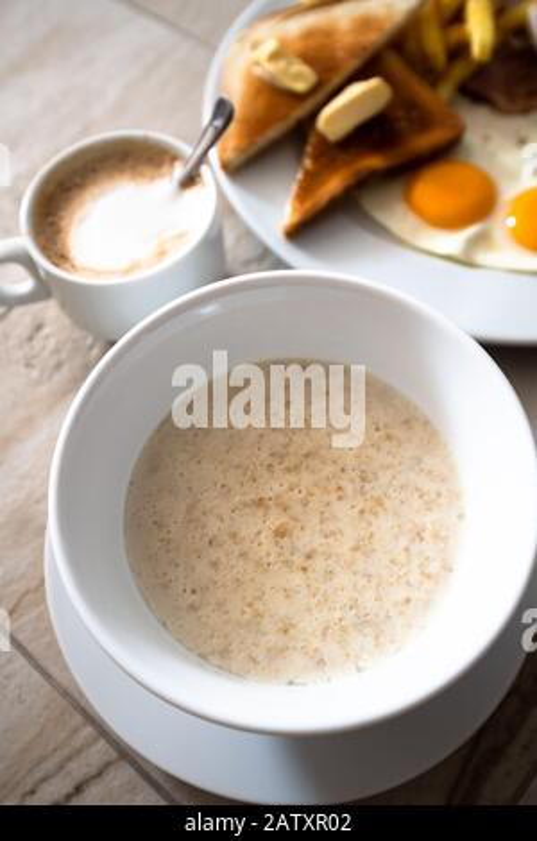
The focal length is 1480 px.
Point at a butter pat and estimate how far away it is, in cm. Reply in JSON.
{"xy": [353, 108], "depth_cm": 69.2}
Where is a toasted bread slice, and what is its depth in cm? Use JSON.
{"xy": [373, 142], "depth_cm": 70.7}
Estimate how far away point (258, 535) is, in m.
0.556
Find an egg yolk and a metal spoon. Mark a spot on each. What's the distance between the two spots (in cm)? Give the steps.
Egg yolk: at (451, 194), depth ≈ 69.7 cm
Metal spoon: at (206, 140), depth ≈ 66.2 cm
Gap across the image ≈ 11.6 cm
Depth gap = 69.7 - 66.2 = 3.5 cm
Total distance = √(gap across the image² + depth gap²) = √(11.6² + 3.5²) = 12.1 cm
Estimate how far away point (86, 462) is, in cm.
54.9
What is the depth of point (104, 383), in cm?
55.4
